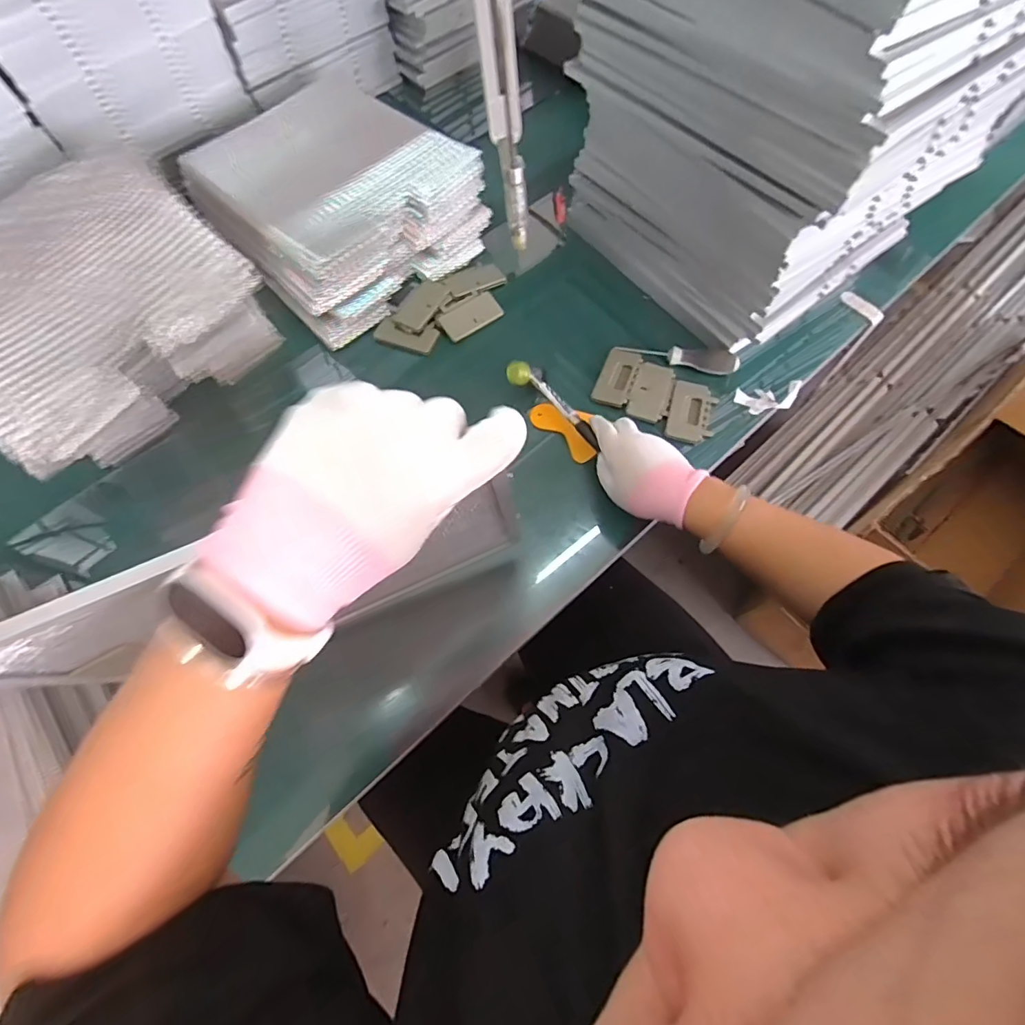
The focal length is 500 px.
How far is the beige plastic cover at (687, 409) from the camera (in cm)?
63.4
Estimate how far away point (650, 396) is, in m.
0.645
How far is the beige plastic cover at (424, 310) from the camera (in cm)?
70.6
